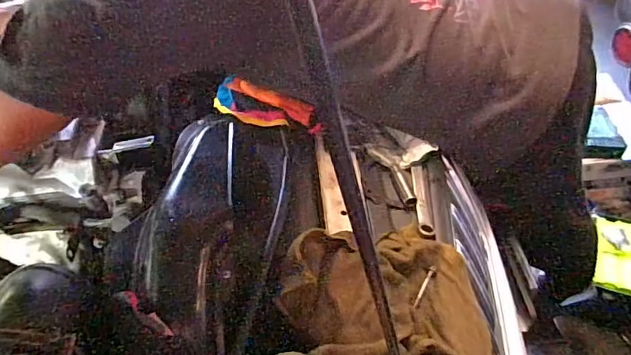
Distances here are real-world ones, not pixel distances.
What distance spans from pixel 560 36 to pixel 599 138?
4.052 ft

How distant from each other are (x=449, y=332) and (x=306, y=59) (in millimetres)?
369

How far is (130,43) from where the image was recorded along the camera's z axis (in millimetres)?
551

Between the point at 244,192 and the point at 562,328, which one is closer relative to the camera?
the point at 244,192

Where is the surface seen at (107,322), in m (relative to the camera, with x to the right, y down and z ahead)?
(-0.186, 0.130, 0.434)

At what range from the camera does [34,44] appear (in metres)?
0.454

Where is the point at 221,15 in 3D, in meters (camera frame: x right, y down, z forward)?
(-0.113, -0.193, 0.578)

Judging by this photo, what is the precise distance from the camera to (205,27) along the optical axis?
581 mm

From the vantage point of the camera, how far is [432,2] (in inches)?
22.77

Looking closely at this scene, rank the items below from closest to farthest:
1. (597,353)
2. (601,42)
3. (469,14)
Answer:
(469,14) → (597,353) → (601,42)

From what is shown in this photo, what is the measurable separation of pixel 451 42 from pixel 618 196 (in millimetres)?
1475

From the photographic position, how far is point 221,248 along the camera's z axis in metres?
0.508

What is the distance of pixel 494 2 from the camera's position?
619mm

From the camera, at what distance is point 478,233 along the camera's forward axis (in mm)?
724

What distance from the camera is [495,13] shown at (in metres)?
0.617

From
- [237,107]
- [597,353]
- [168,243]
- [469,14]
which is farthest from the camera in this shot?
[597,353]

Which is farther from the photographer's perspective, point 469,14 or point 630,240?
point 630,240

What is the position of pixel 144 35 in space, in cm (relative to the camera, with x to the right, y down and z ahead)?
(-19.6, -16.2, 55.3)

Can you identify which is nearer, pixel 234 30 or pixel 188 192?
pixel 188 192

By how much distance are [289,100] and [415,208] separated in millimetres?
222

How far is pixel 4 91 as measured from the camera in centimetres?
45.1

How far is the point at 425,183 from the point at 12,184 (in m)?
0.541

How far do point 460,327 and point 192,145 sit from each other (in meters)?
0.370
